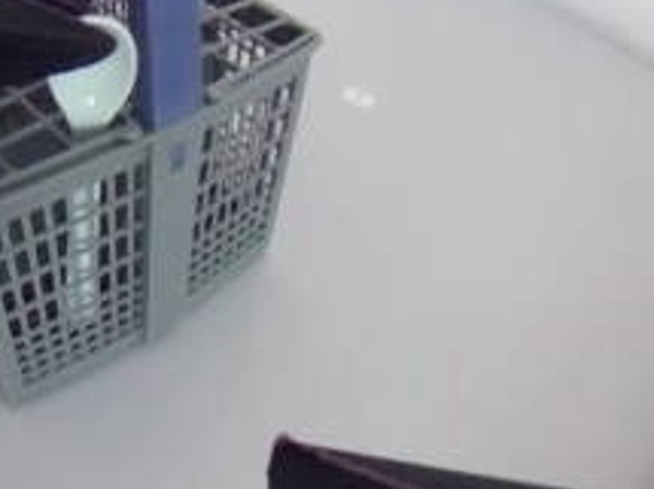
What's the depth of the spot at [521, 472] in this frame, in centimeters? 28.1 centimeters.
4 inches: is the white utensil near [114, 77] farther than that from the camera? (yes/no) Yes.
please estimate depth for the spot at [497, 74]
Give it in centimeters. 48.0 centimeters.
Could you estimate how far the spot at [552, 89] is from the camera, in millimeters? 485 millimeters.
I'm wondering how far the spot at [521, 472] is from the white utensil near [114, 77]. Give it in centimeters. 22.7 centimeters.
